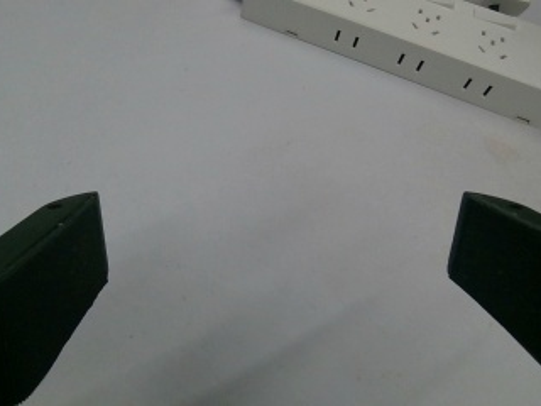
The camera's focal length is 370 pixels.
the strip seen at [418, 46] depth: 232 millimetres
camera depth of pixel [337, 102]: 220 millimetres
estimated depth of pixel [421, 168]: 200 millimetres
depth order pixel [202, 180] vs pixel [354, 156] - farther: Pixel [354, 156]
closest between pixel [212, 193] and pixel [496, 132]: Pixel [212, 193]
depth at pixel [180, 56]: 219 millimetres
